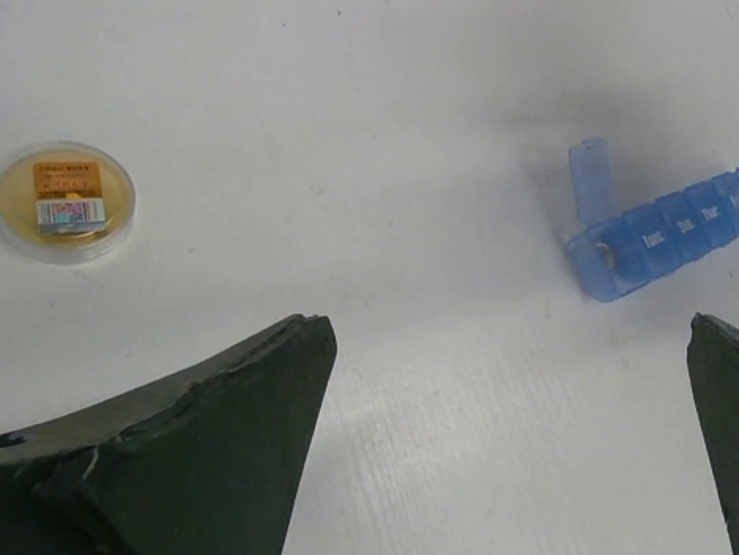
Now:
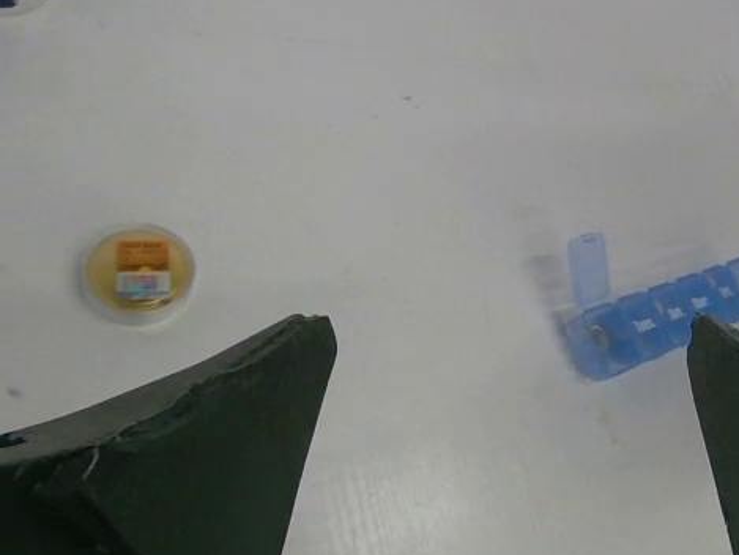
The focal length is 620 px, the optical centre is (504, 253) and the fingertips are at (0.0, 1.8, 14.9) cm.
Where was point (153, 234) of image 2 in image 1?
[79, 154]
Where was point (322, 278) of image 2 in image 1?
[289, 200]
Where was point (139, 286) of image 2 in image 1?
[66, 216]
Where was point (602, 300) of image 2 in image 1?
[607, 214]
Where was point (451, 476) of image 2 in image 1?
[453, 414]
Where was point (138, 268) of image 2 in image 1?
[63, 195]
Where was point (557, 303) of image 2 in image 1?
[557, 215]
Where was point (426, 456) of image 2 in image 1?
[424, 394]
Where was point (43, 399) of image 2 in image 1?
out of view
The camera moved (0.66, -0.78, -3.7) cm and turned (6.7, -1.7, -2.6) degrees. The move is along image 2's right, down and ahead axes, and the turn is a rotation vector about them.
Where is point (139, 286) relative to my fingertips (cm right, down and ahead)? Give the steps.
In image 1: (66, 216)
Lens distortion: small
Corrected for the turn = (66, 216) rotated by (-6.7, 1.7, 2.6) degrees = (94, 270)
Disparity in x = 94 - 139 = -45 px
Pixels from centre = 94 - 504 = -410 px
Depth = (focal length × move right - pixels from centre × move ahead) / disparity = (620 × 0.66 - (-410) × (-3.7)) / (-45) = (409.2 - 1517) / (-45) = -1107.8 / (-45) = 24.6 cm
Right of the camera ≈ -14.6 cm
Down from the camera ≈ 1.3 cm
Offset = (right, down, depth) - fingertips = (-14.6, 1.3, 24.6) - (0.0, 1.8, 14.9) = (-14.6, -0.5, 9.7) cm
Is that point where the fingertips would close? no
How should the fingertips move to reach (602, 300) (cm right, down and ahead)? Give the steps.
In image 1: (607, 214)
Lens distortion: small
Corrected for the turn = (607, 214) rotated by (-6.7, 1.7, 2.6) degrees = (626, 292)
Disparity in x = 626 - 602 = 24 px
Pixels from centre = 626 - 504 = 122 px
Depth = (focal length × move right - pixels from centre × move ahead) / disparity = (620 × 0.66 - 122 × (-3.7)) / 24 = (409.2 - (-451.4)) / 24 = 860.6 / 24 = 35.9 cm
Right of the camera = (x - centre x) × depth / focal length = (602 - 504) × 35.9 / 620 = 5.7 cm
Down from the camera = (y - centre y) × depth / focal length = (300 - 253) × 35.9 / 620 = 2.7 cm
Offset = (right, down, depth) - fingertips = (5.7, 2.7, 35.9) - (0.0, 1.8, 14.9) = (5.7, 0.9, 21.0) cm
Is that point where the fingertips would close? no
